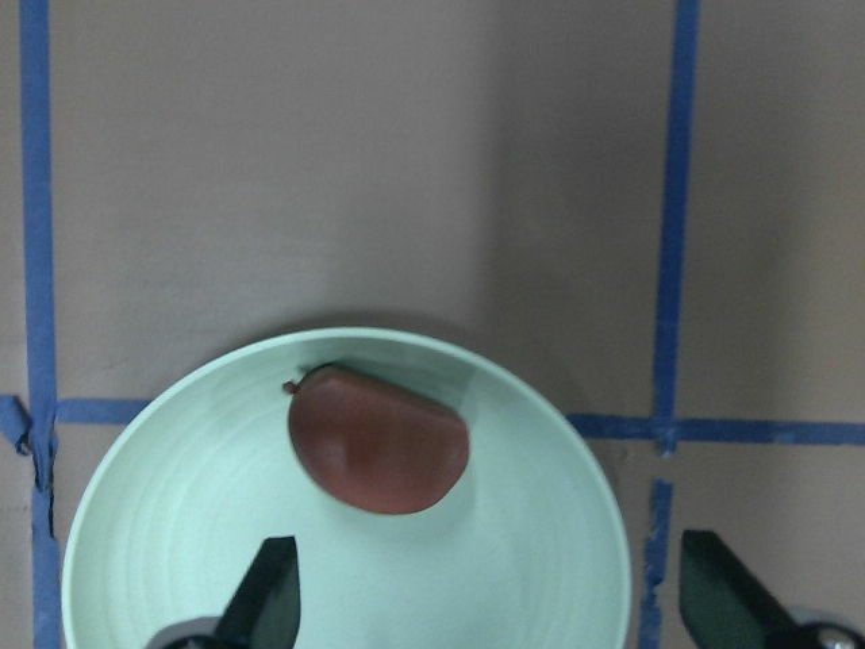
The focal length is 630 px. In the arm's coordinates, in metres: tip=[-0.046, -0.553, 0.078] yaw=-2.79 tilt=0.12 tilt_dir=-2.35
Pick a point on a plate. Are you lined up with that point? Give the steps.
Plate: pixel (515, 561)
Going straight down, the gripper lands at: (460, 492)
Offset right in the image ≈ 0.026 m
Offset up in the image ≈ -0.042 m
Image right, in the arm's axes = (cos(yaw), sin(yaw)) = (cos(-2.79), sin(-2.79)) = (-0.939, -0.344)
Image up, in the arm's axes = (-sin(yaw), cos(yaw)) = (0.344, -0.939)
Move = offset right × image right + offset up × image up = 0.026 × (-0.939, -0.344) + (-0.042) × (0.344, -0.939) = (-0.039, 0.030) m
Target = tip + move = (-0.046, -0.553) + (-0.039, 0.030) = (-0.085, -0.523) m
Length of the move = √((-0.039)² + 0.030²) = 0.049 m
Lined up (within 0.02 m)? 0.049 ≥ 0.02, so no
